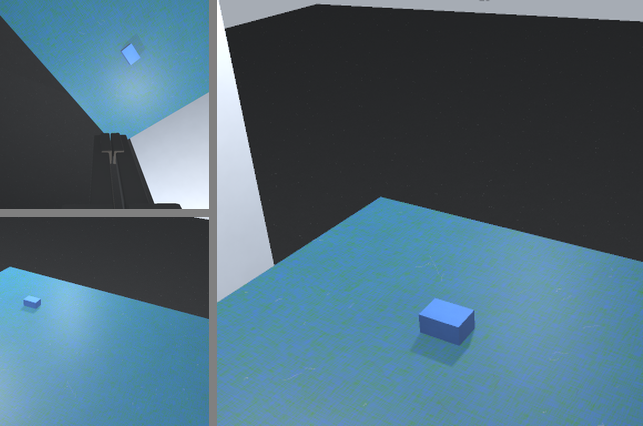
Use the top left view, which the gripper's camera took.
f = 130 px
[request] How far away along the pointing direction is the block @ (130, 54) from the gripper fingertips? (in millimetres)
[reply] 266 mm
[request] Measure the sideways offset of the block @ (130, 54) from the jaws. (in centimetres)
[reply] right: 7.1 cm
